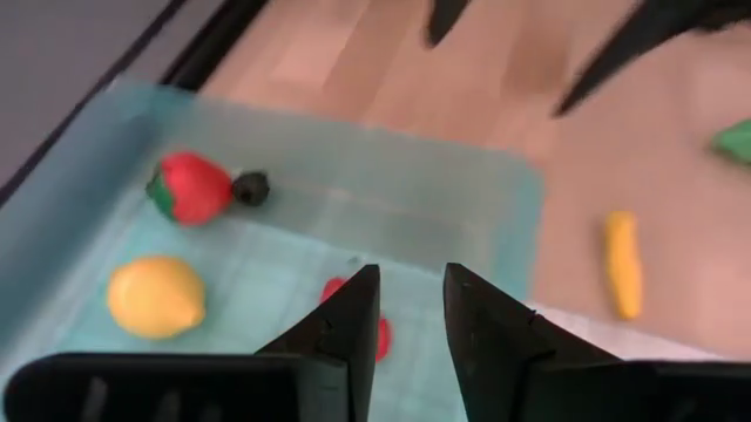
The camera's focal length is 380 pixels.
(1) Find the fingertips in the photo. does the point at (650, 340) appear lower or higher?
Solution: Lower
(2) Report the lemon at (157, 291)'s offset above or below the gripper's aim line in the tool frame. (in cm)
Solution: Down by 4.7 cm
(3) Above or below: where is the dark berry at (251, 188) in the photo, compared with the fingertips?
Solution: Above
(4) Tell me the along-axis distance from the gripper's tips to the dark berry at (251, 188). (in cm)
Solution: 13.8 cm
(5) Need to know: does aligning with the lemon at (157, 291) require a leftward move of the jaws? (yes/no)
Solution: Yes
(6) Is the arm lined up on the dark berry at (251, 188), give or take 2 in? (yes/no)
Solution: No
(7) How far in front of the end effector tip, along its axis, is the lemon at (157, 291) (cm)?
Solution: 7.0 cm
